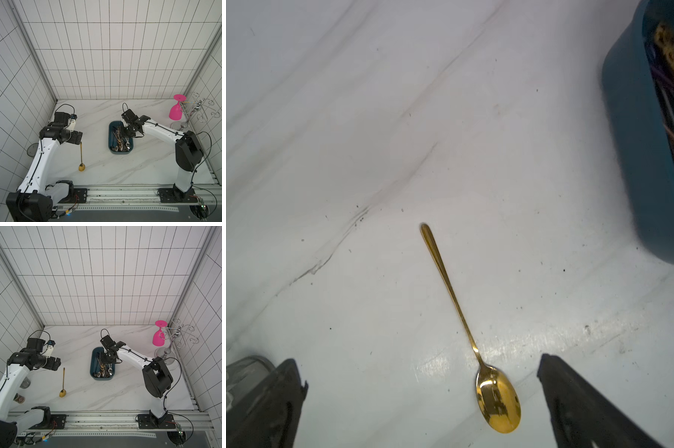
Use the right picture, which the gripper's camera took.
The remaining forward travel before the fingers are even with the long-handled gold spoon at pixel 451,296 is 15 centimetres.
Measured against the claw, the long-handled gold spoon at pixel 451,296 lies right.
